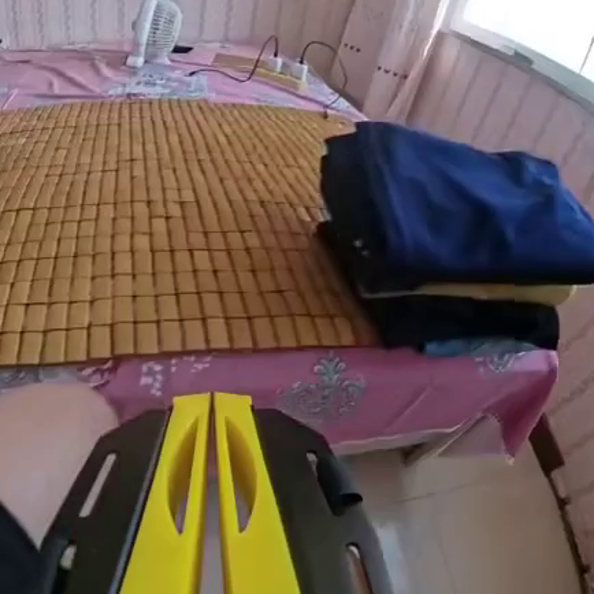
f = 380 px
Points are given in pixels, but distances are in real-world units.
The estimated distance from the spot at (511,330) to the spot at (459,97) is 1.284 m.
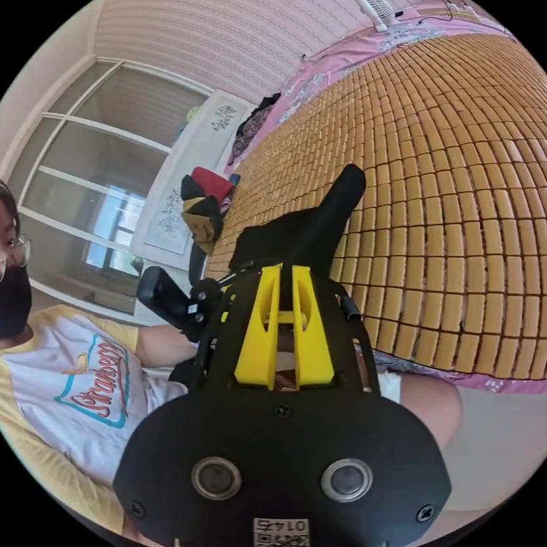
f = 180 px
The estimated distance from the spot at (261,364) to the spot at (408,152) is 0.308 m.
